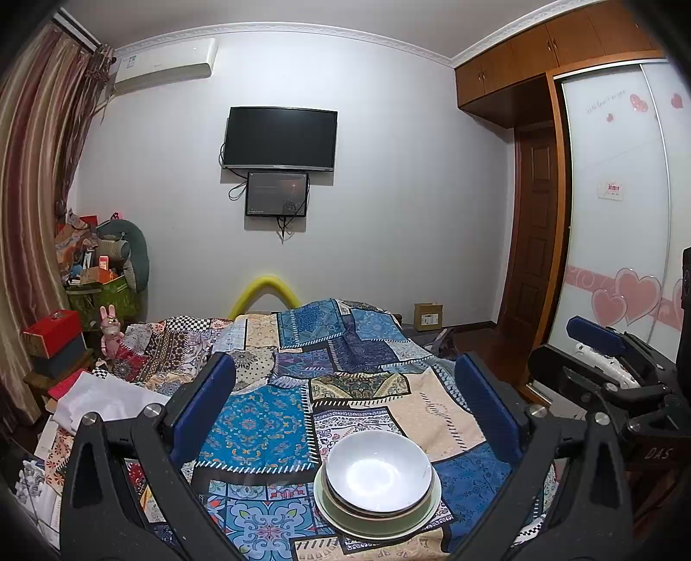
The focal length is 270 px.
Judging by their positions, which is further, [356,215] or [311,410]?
[356,215]

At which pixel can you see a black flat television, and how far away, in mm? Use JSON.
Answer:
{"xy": [281, 139], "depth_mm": 1480}

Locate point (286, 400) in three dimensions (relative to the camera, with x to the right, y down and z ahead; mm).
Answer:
(-135, 273, 541)

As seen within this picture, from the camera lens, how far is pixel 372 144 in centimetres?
170.2

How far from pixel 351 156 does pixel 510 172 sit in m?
1.594

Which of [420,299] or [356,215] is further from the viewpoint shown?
[420,299]

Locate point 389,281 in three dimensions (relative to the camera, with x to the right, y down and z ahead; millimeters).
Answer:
(324, 15, 1981)

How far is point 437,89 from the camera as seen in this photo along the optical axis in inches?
67.17

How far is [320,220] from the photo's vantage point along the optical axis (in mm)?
1742

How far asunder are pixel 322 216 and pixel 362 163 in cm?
47.1

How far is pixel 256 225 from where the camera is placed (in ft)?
5.376

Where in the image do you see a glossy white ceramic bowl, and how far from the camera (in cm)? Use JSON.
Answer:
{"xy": [379, 471], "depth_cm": 31.7}

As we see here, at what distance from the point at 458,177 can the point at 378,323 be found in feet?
5.132

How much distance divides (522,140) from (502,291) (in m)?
1.489

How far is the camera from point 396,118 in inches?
66.71

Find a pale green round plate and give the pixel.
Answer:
(428, 512)

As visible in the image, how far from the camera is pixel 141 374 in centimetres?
70.5

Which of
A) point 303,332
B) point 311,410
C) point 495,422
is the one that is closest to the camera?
point 495,422

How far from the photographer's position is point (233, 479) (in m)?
0.310

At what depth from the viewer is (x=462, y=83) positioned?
5.418ft
